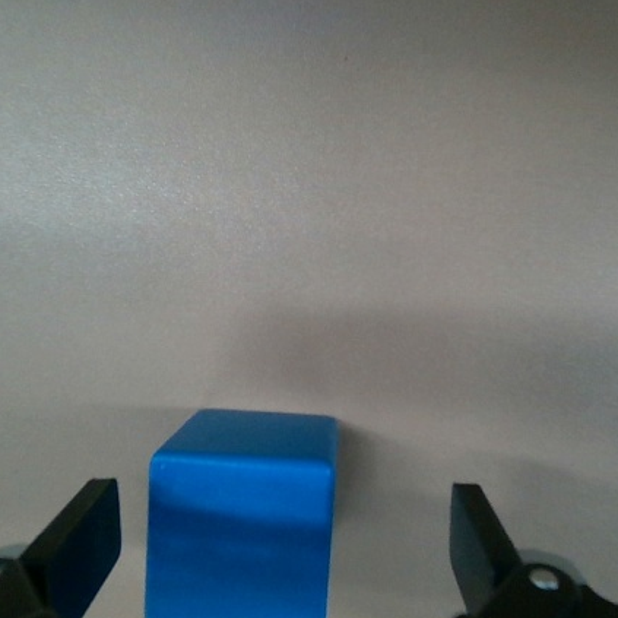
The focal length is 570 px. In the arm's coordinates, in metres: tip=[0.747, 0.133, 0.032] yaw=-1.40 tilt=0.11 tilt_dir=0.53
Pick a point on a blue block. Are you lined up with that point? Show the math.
Blue block: at (241, 538)
Where the gripper would land: (290, 497)
Offset right in the image: about -0.012 m
Offset up in the image: about -0.004 m
Image right, in the arm's axes = (cos(yaw), sin(yaw)) = (cos(-1.40), sin(-1.40)) = (0.170, -0.985)
Image up, in the arm's axes = (-sin(yaw), cos(yaw)) = (0.985, 0.170)
Move = offset right * image right + offset up * image up = -0.012 * (0.170, -0.985) + (-0.004) * (0.985, 0.170) = (-0.006, 0.011) m
New position = tip + move = (0.747, 0.133) + (-0.006, 0.011) = (0.741, 0.144) m
Length of the move = sqrt((-0.006)^2 + 0.011^2) = 0.013 m
Lined up (within 0.02 m)? 0.013 < 0.02, so yes
